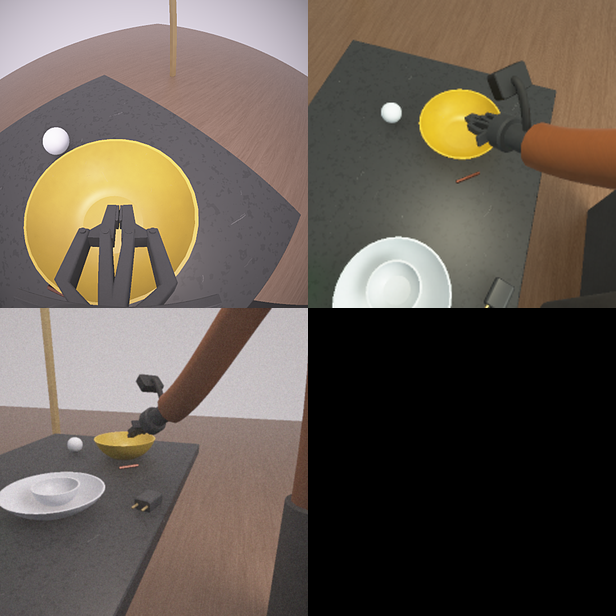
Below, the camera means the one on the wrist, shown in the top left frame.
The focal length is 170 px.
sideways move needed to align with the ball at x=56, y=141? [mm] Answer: left 95mm
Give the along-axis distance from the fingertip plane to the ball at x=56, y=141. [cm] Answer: 10.6cm
